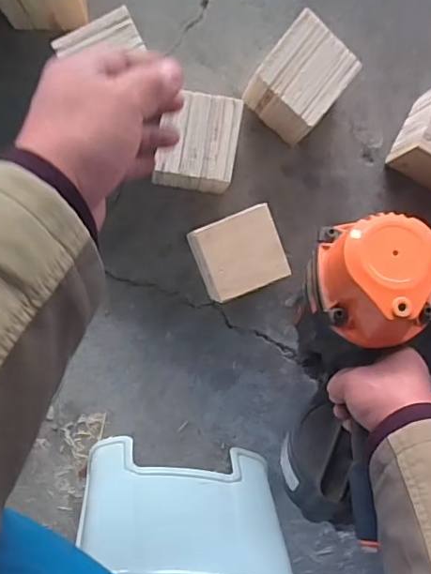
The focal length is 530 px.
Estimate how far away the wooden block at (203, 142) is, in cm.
64.9
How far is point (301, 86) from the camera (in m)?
0.601
